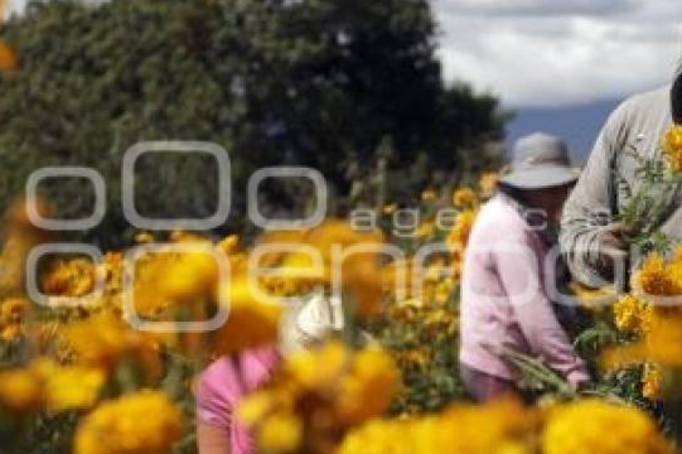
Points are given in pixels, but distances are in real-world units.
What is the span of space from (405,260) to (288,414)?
632 cm

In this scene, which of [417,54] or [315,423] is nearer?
[315,423]

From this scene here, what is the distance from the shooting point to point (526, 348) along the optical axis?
5.88 metres

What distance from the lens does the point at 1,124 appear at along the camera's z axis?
3376cm

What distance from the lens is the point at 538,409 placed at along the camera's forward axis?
167cm

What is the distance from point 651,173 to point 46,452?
5.67ft

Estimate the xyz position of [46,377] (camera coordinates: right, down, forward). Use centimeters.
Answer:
(-26, 13, 160)

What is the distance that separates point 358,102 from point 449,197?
85.1 ft

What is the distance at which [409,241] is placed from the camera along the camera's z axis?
8.47m

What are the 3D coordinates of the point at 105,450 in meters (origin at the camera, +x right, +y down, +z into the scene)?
(-0.20, 0.19, 1.55)

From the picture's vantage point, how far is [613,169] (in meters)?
3.59

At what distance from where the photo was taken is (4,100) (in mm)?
34167

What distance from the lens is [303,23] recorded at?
34574 millimetres

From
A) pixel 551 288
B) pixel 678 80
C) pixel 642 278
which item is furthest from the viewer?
pixel 551 288

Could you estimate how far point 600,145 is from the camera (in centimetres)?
362

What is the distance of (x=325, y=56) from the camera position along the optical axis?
1358 inches

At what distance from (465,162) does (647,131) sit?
34.0 feet

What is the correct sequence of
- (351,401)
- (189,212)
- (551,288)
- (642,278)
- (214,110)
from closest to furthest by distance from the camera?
1. (351,401)
2. (642,278)
3. (551,288)
4. (189,212)
5. (214,110)

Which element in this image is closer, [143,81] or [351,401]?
[351,401]

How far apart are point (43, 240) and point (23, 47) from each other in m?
33.3

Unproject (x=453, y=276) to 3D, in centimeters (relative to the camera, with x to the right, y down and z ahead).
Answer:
(46, 20, 724)

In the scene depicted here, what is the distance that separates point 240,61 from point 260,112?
1083 millimetres

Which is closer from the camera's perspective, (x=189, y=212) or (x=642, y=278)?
(x=642, y=278)
